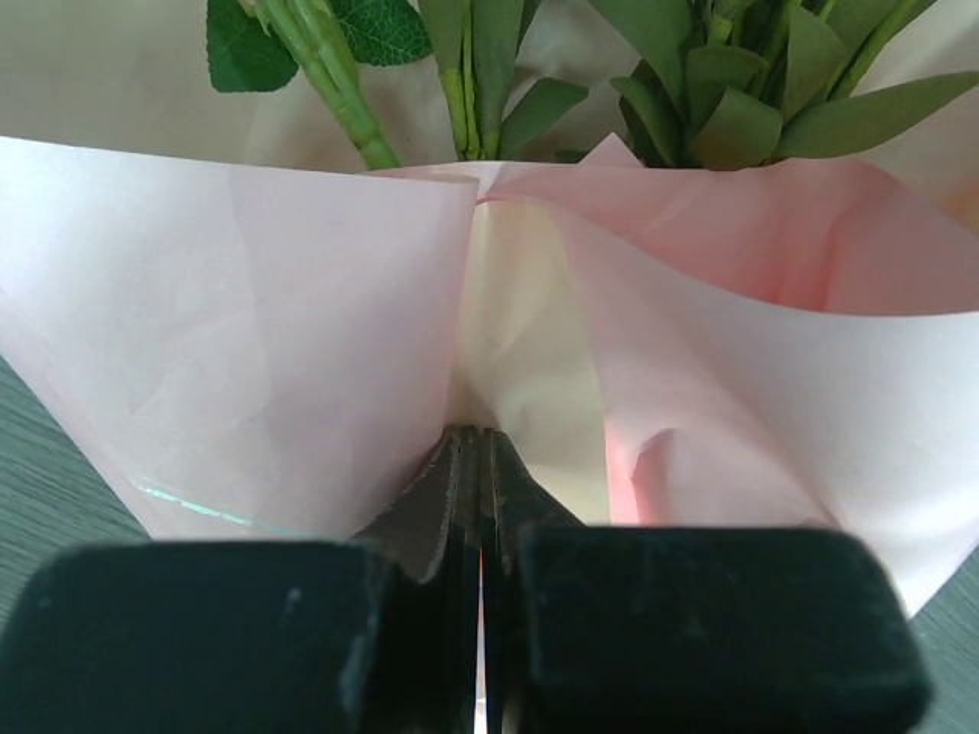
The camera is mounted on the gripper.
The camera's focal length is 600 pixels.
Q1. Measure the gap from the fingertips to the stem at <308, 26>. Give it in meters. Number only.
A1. 0.095

